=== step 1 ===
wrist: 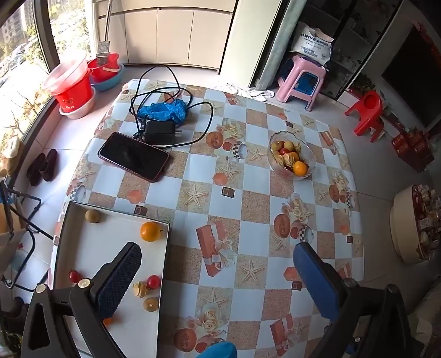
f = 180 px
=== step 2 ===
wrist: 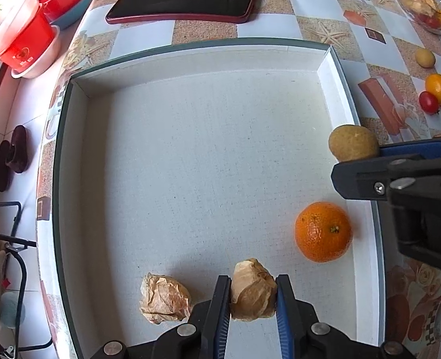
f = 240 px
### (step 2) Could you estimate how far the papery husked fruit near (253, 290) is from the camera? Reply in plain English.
9.2 cm from the camera.

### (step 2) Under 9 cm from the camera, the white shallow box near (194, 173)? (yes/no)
no

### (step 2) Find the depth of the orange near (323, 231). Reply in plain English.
Depth: 12.4 cm.

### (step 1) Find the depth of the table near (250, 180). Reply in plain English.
That's 37.8 cm.

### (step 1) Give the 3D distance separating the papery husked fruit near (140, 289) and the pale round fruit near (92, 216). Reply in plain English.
Best guess: 15.2 cm.

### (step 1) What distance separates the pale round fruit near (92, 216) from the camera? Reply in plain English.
Approximately 25.7 cm.

